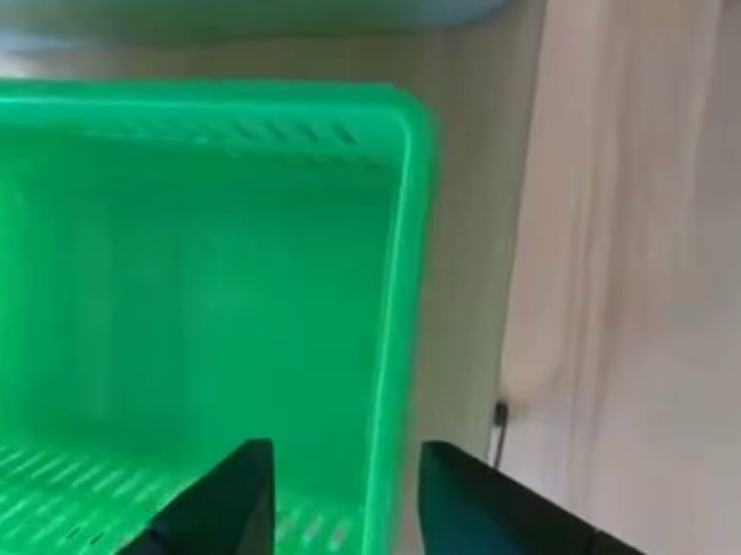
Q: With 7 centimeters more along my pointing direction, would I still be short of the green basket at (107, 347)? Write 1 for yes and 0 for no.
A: 1
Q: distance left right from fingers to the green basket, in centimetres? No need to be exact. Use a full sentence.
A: The left/right displacement of the green basket relative to the tool tip is 7 centimeters to the left.
